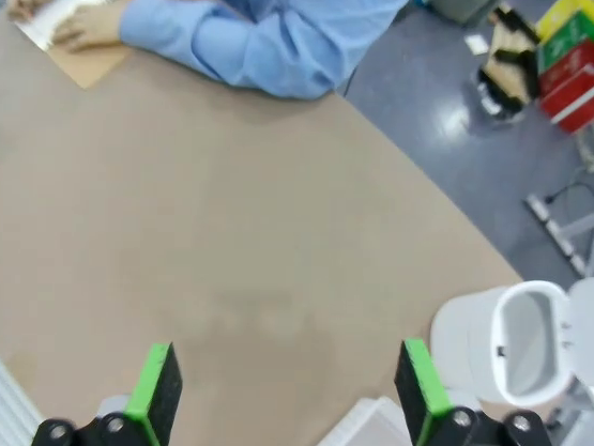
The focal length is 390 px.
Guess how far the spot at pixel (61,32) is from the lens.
49 centimetres, roughly.

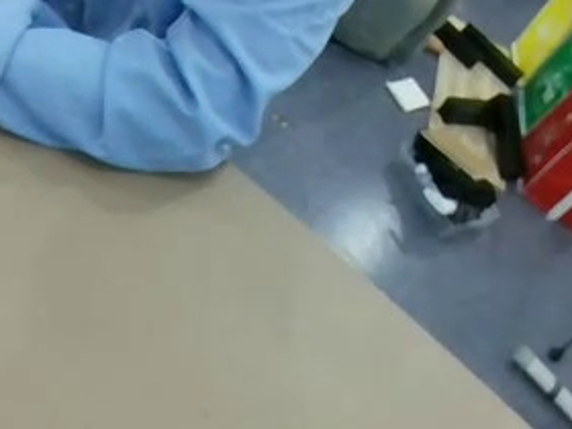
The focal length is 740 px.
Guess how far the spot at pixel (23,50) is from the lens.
56 centimetres, roughly.

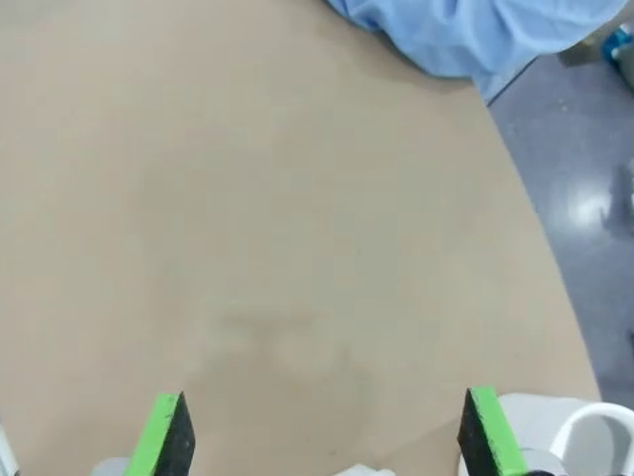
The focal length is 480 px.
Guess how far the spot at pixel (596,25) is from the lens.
43 centimetres, roughly.

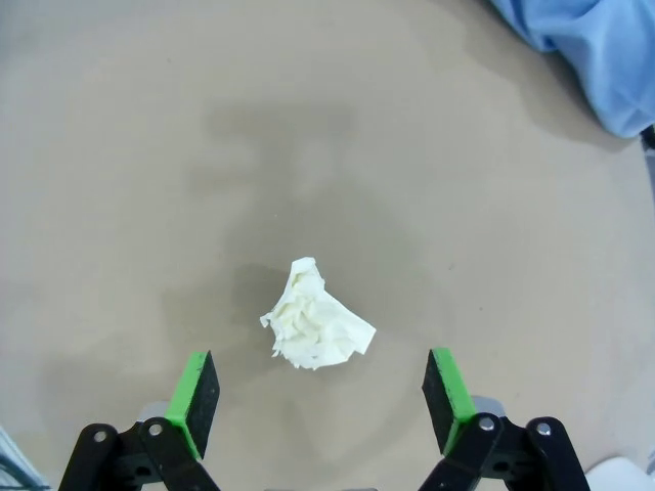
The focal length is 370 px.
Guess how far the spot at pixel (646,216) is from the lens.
24 centimetres, roughly.

